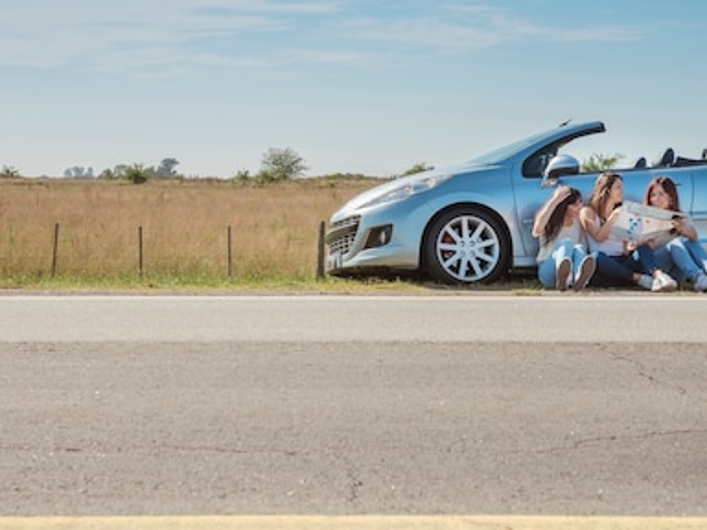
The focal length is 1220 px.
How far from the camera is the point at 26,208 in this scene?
31.3 meters

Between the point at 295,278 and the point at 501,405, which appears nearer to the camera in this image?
the point at 501,405

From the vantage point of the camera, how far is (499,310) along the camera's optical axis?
987 centimetres

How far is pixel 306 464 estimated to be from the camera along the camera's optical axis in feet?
16.1

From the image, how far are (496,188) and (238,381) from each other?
634 centimetres

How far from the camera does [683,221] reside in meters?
12.3

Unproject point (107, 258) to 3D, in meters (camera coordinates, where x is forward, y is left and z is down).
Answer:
(17.15, 3.45, -0.09)

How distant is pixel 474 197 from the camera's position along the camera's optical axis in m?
12.4

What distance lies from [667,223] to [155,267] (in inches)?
267

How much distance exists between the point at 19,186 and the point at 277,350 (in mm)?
51424

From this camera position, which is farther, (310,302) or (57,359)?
(310,302)

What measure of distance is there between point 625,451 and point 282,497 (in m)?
1.57

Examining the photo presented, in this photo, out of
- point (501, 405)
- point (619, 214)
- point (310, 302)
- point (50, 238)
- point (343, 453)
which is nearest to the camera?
point (343, 453)

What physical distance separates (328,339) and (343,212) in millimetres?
5076

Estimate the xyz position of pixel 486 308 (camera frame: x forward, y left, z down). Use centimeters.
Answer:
(1002, -109, 35)

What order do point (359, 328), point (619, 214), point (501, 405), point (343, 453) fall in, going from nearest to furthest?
1. point (343, 453)
2. point (501, 405)
3. point (359, 328)
4. point (619, 214)

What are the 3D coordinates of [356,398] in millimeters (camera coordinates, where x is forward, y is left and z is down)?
(6143, -14, 670)

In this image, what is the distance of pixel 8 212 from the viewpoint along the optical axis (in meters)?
29.9

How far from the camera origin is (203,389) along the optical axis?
6.38 meters

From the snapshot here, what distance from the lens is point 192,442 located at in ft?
17.2

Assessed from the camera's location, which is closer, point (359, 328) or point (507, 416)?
point (507, 416)

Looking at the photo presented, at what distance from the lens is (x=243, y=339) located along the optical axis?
26.5 ft

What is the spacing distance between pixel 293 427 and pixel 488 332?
3250 millimetres
